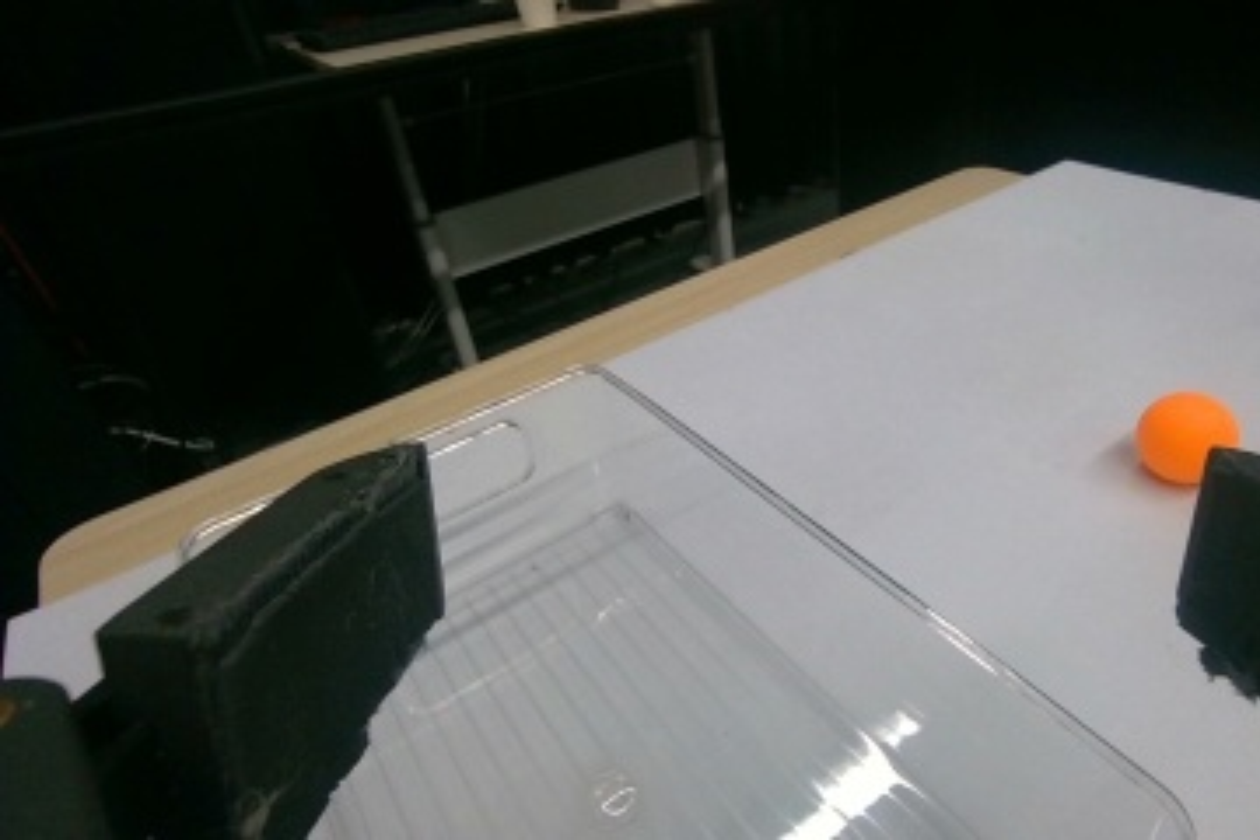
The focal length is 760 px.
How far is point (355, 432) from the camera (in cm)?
47.7
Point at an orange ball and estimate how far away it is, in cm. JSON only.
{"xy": [1188, 425], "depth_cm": 32.4}
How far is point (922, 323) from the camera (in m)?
0.486
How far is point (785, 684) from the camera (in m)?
0.277
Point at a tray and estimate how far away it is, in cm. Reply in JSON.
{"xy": [684, 677], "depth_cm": 28.4}
